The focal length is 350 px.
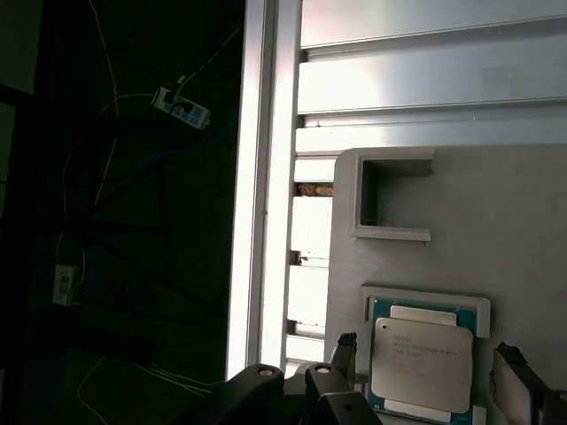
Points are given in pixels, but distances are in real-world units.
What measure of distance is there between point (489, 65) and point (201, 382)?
1046mm

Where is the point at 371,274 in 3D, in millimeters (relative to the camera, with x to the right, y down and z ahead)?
(35, 22, 138)

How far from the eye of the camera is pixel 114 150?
1.101 metres

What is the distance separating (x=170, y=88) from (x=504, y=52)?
104.6 cm

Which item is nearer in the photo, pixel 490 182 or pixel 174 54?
pixel 490 182

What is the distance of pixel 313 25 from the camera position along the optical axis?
154 millimetres

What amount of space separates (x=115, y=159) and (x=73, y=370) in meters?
0.705

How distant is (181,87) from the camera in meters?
1.016

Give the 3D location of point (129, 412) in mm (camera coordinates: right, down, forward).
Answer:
(-468, 593, 1068)

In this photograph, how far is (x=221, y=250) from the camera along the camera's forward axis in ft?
3.161

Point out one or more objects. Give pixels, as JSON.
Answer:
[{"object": "empty pocket", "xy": [395, 198]}, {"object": "cpu", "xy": [421, 363]}]

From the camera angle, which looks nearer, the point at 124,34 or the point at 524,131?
the point at 524,131

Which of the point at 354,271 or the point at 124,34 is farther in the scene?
the point at 124,34

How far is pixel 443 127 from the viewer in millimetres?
139

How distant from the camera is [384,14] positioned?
145mm

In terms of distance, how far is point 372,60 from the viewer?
146 millimetres

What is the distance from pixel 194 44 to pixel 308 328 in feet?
3.433

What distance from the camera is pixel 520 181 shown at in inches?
4.80
